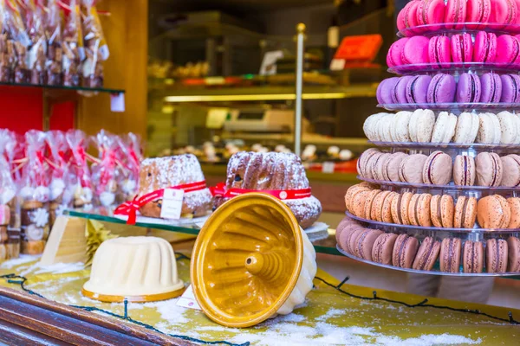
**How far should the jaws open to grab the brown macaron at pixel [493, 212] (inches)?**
1.9 inches

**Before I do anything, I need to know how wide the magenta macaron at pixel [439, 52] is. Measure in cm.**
4.3 centimeters

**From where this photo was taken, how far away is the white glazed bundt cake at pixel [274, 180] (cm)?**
156.1 centimeters

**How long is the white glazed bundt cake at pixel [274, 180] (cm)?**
16.9 centimeters

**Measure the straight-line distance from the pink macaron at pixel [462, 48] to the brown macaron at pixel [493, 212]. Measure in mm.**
229 millimeters

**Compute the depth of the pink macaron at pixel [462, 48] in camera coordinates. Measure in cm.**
129.4 centimeters

